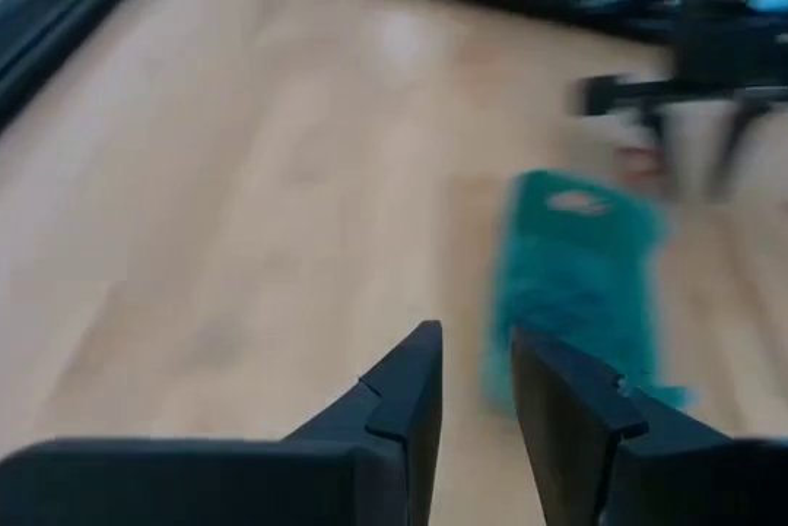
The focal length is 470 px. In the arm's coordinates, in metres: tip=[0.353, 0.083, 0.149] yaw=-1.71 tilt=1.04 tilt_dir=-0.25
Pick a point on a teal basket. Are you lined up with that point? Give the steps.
Teal basket: at (584, 233)
Spot straight below the gripper: (398, 503)
Error right in the picture ≈ 0.126 m
Error up in the picture ≈ 0.183 m
Picture right, in the arm's axes = (cos(yaw), sin(yaw)) = (cos(-1.71), sin(-1.71)) = (-0.139, -0.990)
Picture up, in the arm's axes = (-sin(yaw), cos(yaw)) = (0.990, -0.139)
Move = error right × picture right + error up × picture up = 0.126 × (-0.139, -0.990) + 0.183 × (0.990, -0.139) = (0.164, -0.150) m
Goal = tip + move = (0.353, 0.083) + (0.164, -0.150) = (0.517, -0.067) m
Length of the move = √(0.164² + (-0.150)²) = 0.222 m
Lined up (within 0.02 m)? 0.222 ≥ 0.02, so no
